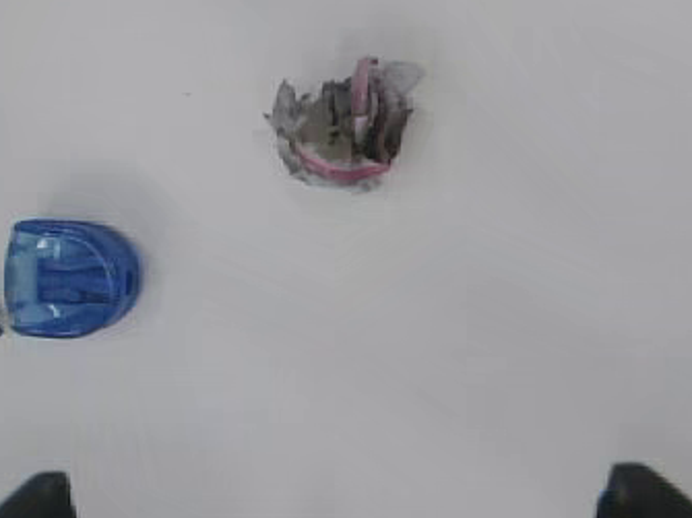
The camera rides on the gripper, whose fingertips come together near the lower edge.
**Question:** For alignment with the paper ball, what lateral step should the arm take?
**Answer:** 0.3 in to the right

**Question:** How far is it, along the gripper's heading, from the fingertips to the paper ball?
**Answer:** roughly 7.0 in

